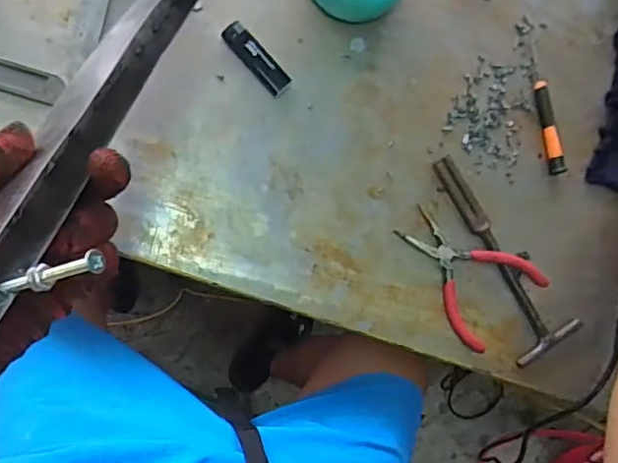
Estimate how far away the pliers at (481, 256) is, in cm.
55.2
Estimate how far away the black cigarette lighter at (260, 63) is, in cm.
53.6
